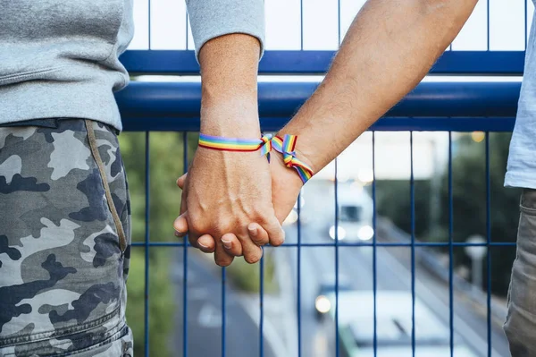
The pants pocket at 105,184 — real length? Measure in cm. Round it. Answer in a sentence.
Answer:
Tip to tip, the pants pocket at 105,184 measures about 15 cm.
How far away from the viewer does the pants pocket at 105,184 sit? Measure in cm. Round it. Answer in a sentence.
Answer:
The pants pocket at 105,184 is at a depth of 102 cm.
